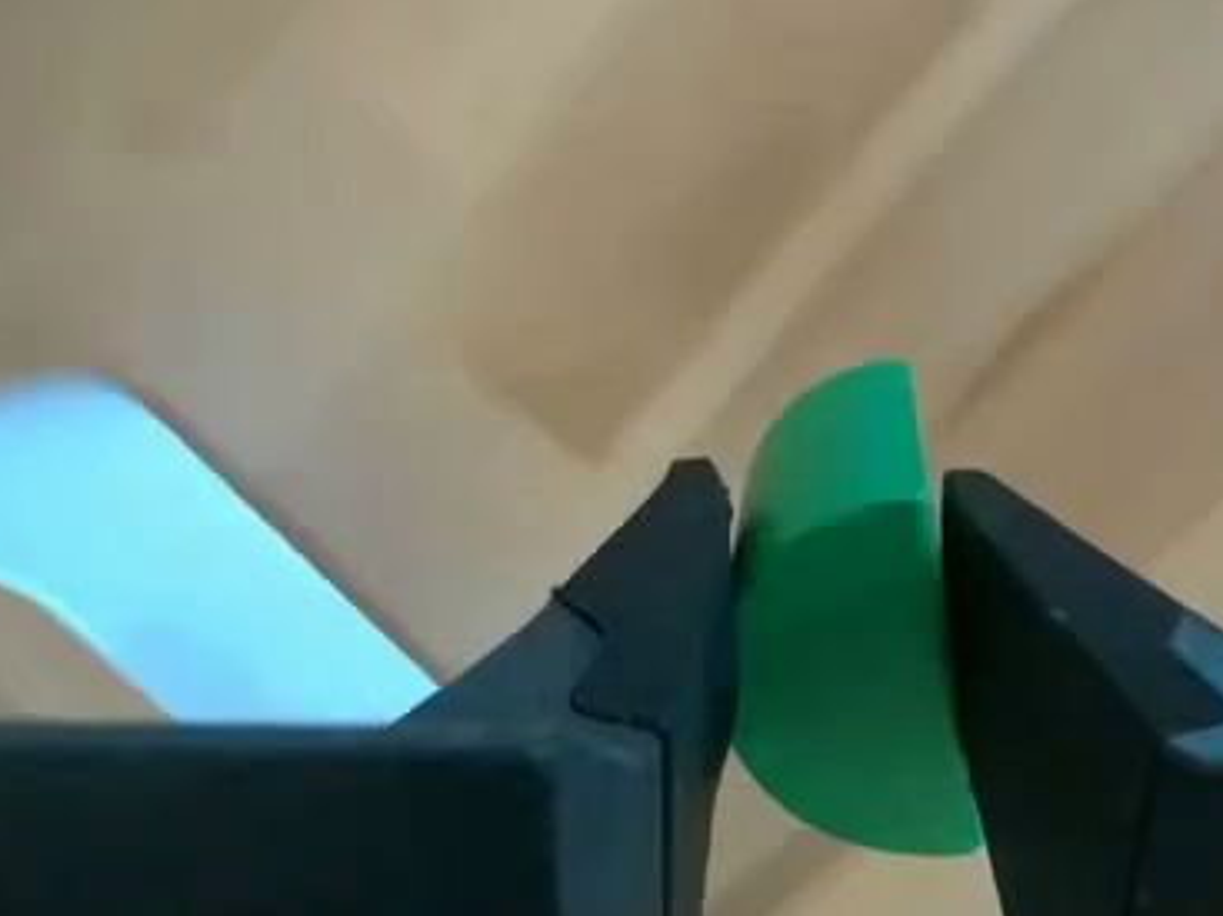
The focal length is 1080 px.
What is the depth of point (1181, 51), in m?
0.18
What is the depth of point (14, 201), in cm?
19.8
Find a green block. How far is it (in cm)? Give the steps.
Position in the image: (838, 477)
Endpoints: (806, 390), (865, 843)
Apparent size = √((865 - 806)² + (843 - 390)²) = 457 px
Physical size ≈ 4.6 cm
Distance = focal length · physical size / apparent size = 1080 · 4.6 / 457 = 10.9 cm
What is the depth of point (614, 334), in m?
0.20
